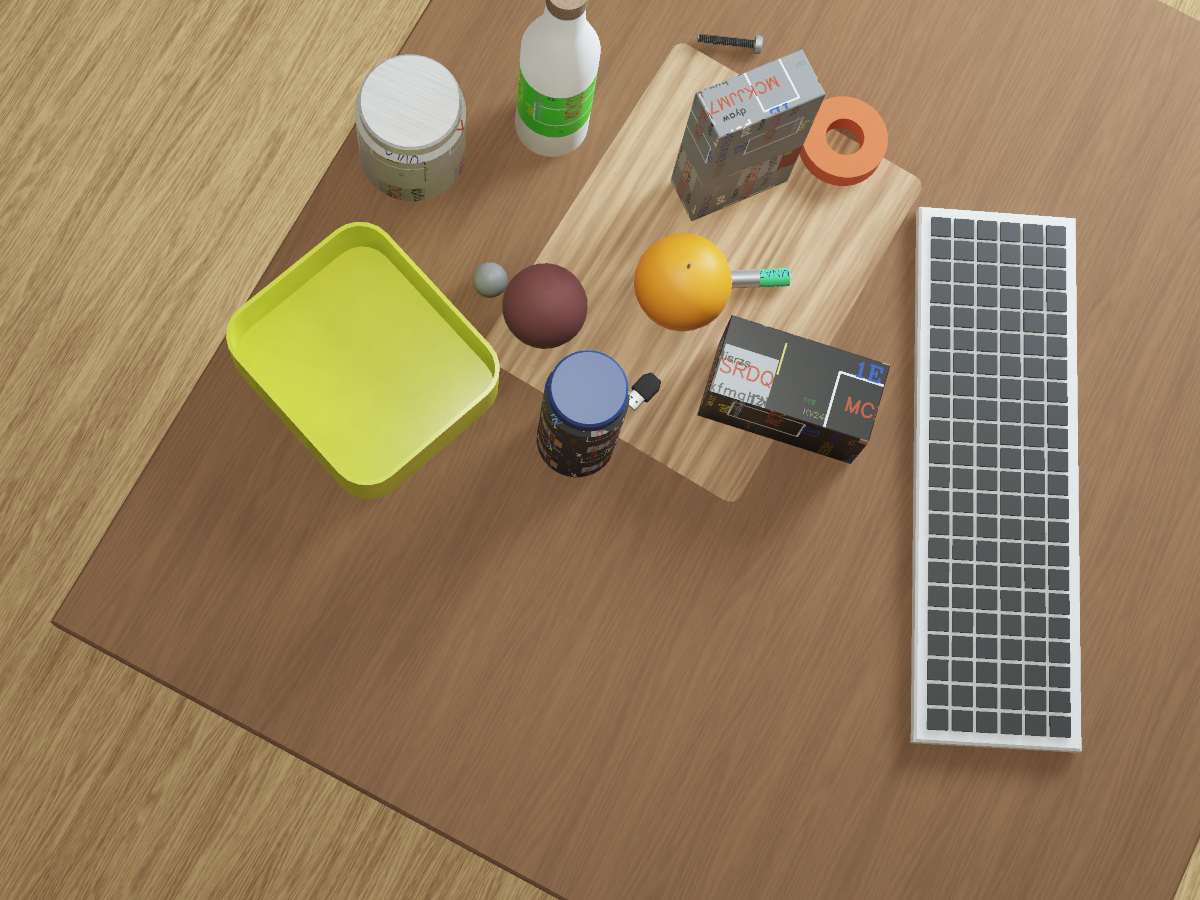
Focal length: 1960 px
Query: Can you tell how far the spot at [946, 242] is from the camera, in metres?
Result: 1.59
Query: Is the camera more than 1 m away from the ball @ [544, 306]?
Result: yes
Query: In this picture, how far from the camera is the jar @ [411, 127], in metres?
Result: 1.48
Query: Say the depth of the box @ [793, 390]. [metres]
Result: 1.49
